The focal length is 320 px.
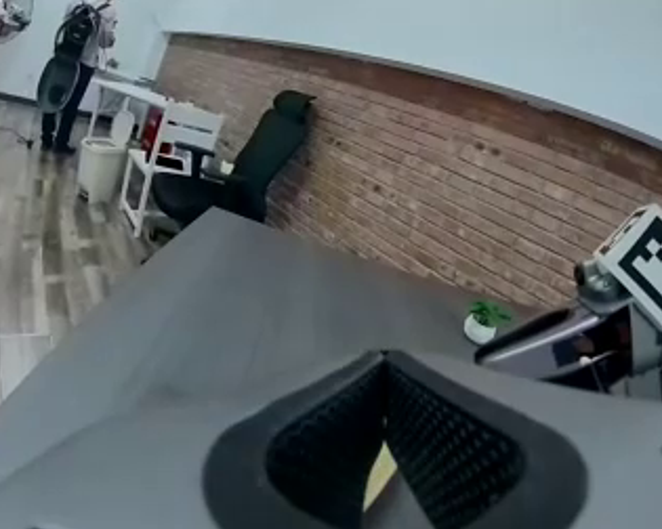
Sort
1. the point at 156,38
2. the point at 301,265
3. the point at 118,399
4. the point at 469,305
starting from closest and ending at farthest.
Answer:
the point at 118,399 → the point at 301,265 → the point at 469,305 → the point at 156,38

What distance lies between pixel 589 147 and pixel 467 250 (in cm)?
61.5

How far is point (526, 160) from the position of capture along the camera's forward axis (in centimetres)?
100.9

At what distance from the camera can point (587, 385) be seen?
192mm

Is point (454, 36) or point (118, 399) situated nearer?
point (118, 399)

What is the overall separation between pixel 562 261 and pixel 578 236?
0.110 m

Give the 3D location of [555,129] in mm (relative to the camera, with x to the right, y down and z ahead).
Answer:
(831, -475, 916)

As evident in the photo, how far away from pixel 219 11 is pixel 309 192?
6.989 ft

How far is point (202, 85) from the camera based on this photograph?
2662mm

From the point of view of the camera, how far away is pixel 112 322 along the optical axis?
0.339 m

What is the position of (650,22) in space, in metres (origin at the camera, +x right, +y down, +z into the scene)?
(1.042, -0.746, 0.520)

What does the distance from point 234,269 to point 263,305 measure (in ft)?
0.327

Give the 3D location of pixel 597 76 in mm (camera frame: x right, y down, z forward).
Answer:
(870, -582, 691)

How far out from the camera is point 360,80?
147.8cm

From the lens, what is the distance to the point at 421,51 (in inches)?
43.36

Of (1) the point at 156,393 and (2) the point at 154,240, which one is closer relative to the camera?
(1) the point at 156,393

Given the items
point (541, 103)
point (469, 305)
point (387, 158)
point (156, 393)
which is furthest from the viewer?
point (387, 158)

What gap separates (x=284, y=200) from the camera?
189.8 centimetres

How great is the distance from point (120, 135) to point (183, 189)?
93.8 centimetres

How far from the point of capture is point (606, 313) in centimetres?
17.8

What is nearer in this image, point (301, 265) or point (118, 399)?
point (118, 399)

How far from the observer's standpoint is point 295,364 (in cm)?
40.6

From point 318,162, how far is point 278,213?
42.9cm
